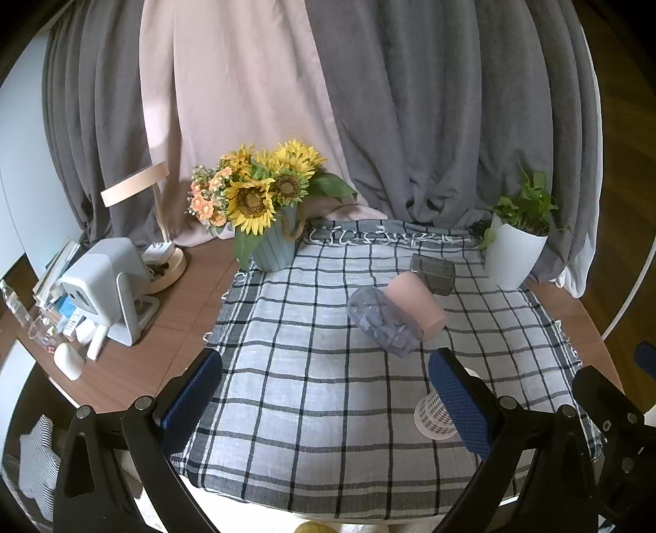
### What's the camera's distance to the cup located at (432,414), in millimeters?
It's about 252 millimeters away.

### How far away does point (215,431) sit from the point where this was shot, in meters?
Around 0.282 meters.

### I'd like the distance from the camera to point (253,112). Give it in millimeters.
473 millimeters from the camera.

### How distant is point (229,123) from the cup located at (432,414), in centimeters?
Estimated: 66.3 centimeters.

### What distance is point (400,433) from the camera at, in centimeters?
Its depth is about 27.6 centimeters.

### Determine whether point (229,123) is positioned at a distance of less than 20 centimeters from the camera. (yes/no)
no

